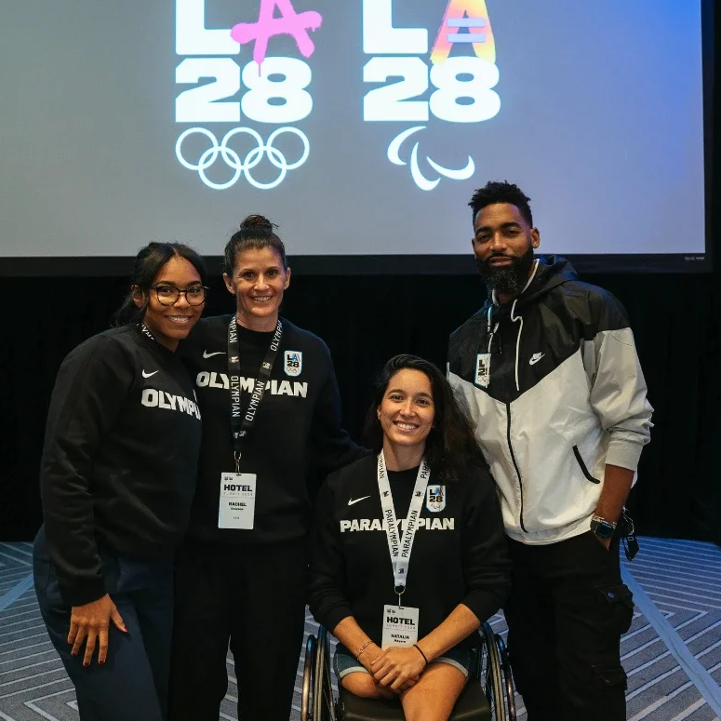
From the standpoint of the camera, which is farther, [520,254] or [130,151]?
[130,151]

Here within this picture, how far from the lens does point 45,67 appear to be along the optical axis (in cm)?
400

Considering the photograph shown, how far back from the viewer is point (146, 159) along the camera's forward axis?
4002 mm

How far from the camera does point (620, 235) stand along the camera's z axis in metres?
4.00

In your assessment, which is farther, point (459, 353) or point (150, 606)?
point (459, 353)

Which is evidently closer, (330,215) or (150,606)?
(150,606)

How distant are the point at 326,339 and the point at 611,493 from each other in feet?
9.45

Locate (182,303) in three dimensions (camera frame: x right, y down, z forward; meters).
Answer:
(-0.41, -0.13, 1.83)

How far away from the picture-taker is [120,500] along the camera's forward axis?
1700 mm

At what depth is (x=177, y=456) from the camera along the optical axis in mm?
1770

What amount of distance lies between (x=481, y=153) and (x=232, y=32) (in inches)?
55.3

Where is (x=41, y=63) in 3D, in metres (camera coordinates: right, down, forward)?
(-1.65, -1.53, 4.01)

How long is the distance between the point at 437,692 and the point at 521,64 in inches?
125

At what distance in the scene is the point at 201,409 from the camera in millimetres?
1961

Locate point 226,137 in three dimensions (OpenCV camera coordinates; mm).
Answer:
(-682, -1138, 3959)

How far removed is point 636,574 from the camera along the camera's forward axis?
4.11m

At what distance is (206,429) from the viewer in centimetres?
196

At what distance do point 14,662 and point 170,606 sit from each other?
167cm

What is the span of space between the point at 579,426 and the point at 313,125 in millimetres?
2535

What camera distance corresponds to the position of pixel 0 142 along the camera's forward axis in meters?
4.03

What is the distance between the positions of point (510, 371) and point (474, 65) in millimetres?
2428

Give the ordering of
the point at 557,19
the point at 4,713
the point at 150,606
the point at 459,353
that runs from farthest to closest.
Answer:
the point at 557,19, the point at 4,713, the point at 459,353, the point at 150,606

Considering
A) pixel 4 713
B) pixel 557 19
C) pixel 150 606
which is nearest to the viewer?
pixel 150 606
